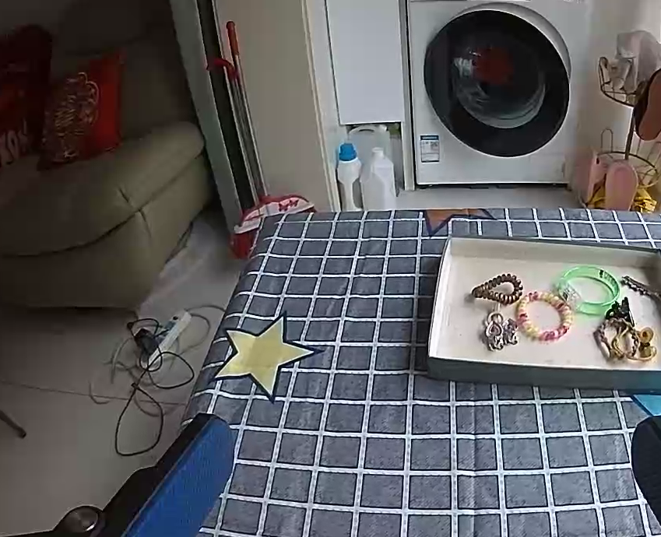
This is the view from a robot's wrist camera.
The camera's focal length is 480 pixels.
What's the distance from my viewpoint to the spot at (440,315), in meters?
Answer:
0.532
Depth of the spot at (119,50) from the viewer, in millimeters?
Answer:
1512
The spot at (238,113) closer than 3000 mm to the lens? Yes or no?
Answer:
Yes.
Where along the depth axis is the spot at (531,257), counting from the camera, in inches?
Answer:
22.9
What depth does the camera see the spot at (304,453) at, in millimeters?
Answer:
439
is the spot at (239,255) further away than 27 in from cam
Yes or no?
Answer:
Yes.
